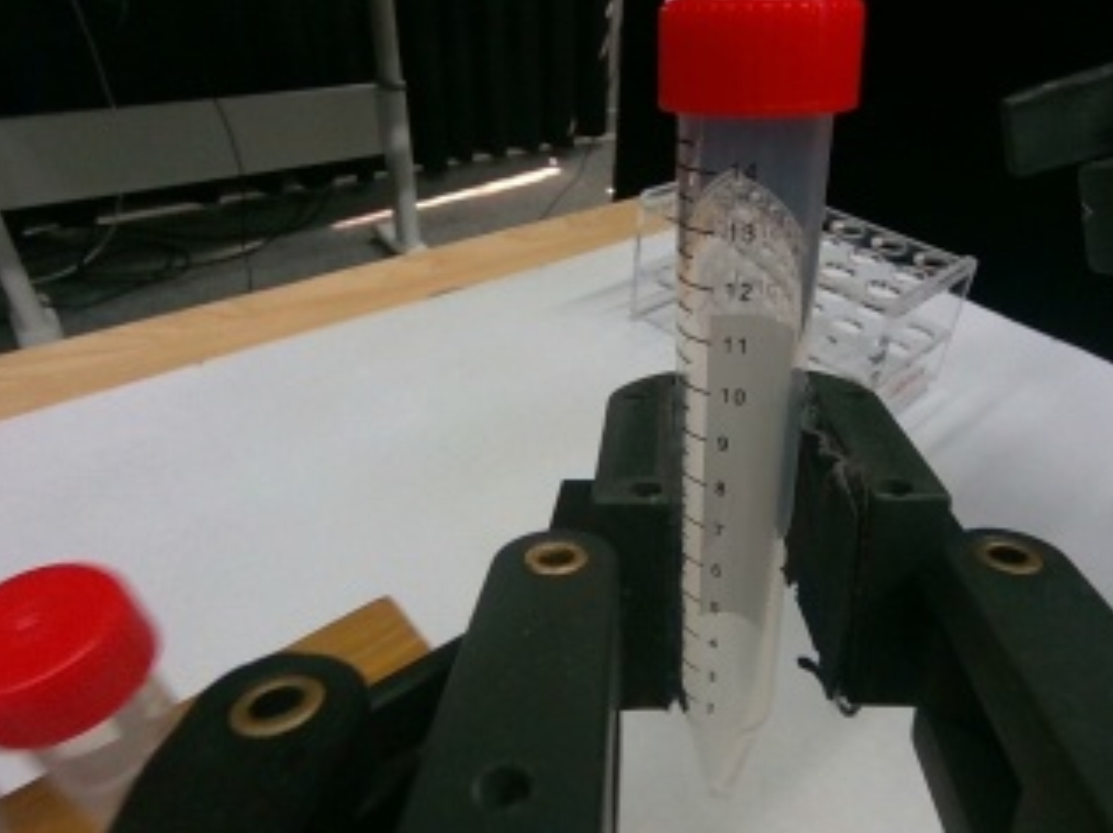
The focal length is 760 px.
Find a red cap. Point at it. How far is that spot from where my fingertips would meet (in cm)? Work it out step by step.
Where the fingertips would meet: at (729, 464), depth: about 11.4 cm
Red cap: at (50, 642), depth: about 9.1 cm
Forward = object depth - fingertip depth = 9.1 - 11.4 = -2.3 cm
Right of the fingertips: about -8.4 cm
Down from the fingertips: about 2.0 cm
Straight-line distance = sqrt(forward^2 + right^2 + down^2) = sqrt((-2.3)^2 + (-8.4)^2 + 2.0^2) = 8.9 cm
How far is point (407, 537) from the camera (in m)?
0.288
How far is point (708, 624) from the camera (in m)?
0.095
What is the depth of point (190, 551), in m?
0.273
